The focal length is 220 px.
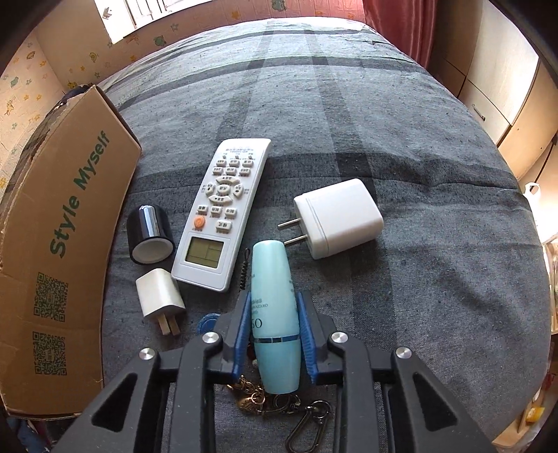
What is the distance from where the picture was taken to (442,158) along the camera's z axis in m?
0.154

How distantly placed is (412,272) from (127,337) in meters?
0.219

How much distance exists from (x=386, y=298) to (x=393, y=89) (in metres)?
0.292

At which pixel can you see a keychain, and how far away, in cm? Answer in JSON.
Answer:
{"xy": [264, 400], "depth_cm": 10.6}

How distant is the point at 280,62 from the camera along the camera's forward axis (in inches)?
11.14

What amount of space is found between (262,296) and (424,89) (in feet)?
1.215

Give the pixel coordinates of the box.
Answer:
[59, 244]

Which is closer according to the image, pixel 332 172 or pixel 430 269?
pixel 430 269

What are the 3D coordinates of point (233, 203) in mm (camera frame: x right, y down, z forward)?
(-30, -28, 150)

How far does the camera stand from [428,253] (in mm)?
124

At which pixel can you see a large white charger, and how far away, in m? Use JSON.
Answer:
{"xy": [338, 216], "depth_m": 0.127}

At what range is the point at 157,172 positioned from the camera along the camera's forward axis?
197mm

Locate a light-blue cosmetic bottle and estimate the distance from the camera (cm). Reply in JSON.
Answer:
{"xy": [275, 313], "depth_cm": 10.5}

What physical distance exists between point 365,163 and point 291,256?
105 mm

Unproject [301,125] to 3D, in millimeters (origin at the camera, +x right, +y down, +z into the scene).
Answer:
(27, -118, 194)

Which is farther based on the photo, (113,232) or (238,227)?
(113,232)

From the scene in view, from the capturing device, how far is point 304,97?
22.0cm

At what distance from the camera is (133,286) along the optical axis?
0.150 meters

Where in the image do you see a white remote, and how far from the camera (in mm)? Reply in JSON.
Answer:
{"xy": [223, 209], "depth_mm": 150}

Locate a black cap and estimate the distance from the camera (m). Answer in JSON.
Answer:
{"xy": [149, 230], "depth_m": 0.134}

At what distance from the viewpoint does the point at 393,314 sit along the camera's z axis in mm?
115

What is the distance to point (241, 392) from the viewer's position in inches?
4.38

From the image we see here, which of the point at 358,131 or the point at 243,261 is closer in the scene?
the point at 243,261
